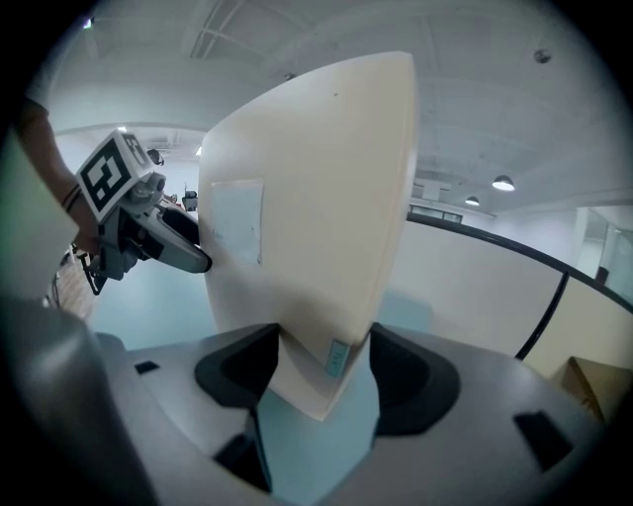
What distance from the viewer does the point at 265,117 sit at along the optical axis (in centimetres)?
8.1

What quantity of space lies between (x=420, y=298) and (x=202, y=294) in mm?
661

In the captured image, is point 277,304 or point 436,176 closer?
point 277,304

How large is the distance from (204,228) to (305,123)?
143 millimetres

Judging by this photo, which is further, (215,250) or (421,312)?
(421,312)

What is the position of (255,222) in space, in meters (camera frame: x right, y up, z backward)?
(-0.046, 0.018, -0.096)

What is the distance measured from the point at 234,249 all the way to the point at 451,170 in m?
6.42

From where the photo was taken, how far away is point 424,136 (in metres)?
2.86

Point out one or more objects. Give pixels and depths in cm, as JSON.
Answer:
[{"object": "box", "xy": [308, 218], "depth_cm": 7.3}]

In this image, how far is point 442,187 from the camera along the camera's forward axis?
14.758 ft

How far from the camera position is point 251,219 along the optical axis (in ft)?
0.32

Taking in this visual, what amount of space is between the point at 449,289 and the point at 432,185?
6342 millimetres

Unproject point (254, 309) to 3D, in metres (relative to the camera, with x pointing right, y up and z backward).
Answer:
(-0.055, -0.049, -0.109)

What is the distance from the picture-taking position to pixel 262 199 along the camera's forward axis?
9.0 cm

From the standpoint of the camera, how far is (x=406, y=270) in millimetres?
465

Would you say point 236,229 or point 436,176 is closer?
point 236,229

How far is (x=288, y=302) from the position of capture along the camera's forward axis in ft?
0.29

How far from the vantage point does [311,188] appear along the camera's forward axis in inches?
2.74
